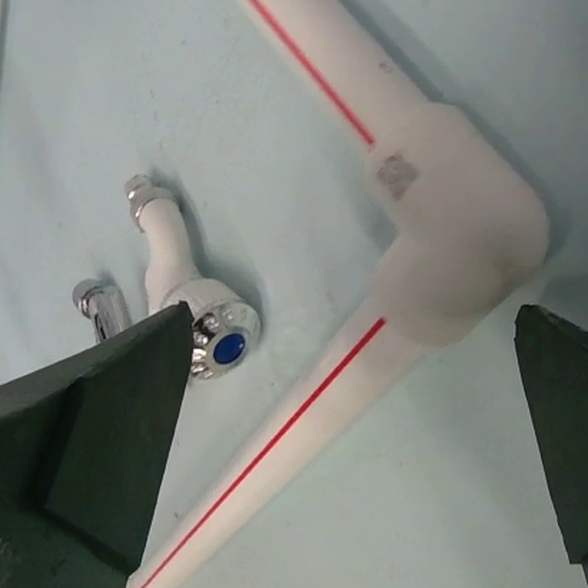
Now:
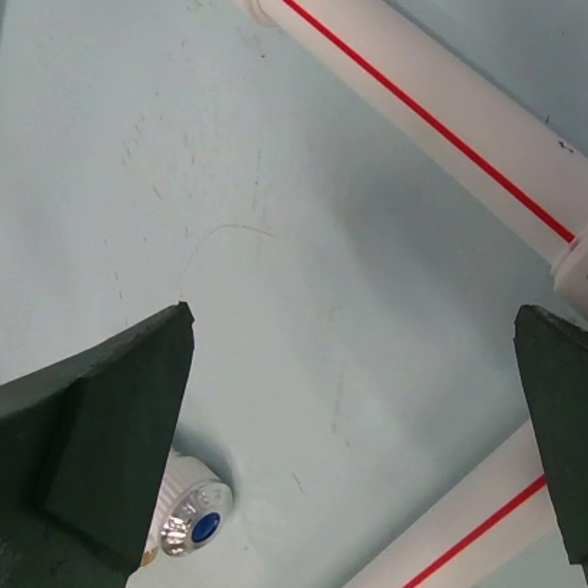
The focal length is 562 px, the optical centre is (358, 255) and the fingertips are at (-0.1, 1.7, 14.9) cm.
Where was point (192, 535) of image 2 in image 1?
[214, 355]
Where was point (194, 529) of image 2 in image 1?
[217, 347]
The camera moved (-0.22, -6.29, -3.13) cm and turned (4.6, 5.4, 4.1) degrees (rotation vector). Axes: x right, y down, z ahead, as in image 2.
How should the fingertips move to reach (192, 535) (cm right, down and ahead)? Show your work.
Match in image 1: (214, 355)
Lens distortion: small
Without the rotation = (214, 355) rotated by (-4.6, -5.4, -4.1) degrees = (162, 419)
Parallax in y = 419 - 535 = -116 px
Pixels from centre = 419 - 255 = 164 px
Depth = (focal length × move down - pixels from centre × move ahead) / parallax = (562 × (-6.29) - 164 × (-3.13)) / (-116) = (-3534.98 - (-513.32)) / (-116) = -3021.66 / (-116) = 26.0 cm
Right of the camera ≈ -7.8 cm
Down from the camera ≈ 13.1 cm
Offset = (right, down, depth) - fingertips = (-7.8, 13.1, 26.0) - (-0.1, 1.7, 14.9) = (-7.7, 11.4, 11.1) cm
If I closed now, would that point be between the fingertips? no
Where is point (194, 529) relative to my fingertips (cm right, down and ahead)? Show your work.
Match in image 1: (217, 347)
Lens distortion: small
Without the rotation = (217, 347) rotated by (-4.6, -5.4, -4.1) degrees = (165, 410)
Parallax in y = 410 - 529 = -119 px
Pixels from centre = 410 - 255 = 155 px
Depth = (focal length × move down - pixels from centre × move ahead) / parallax = (562 × (-6.29) - 155 × (-3.13)) / (-119) = (-3534.98 - (-485.15)) / (-119) = -3049.83 / (-119) = 25.6 cm
Right of the camera ≈ -7.5 cm
Down from the camera ≈ 12.6 cm
Offset = (right, down, depth) - fingertips = (-7.5, 12.6, 25.6) - (-0.1, 1.7, 14.9) = (-7.4, 10.9, 10.7) cm
If I closed now, would that point be between the fingertips? no
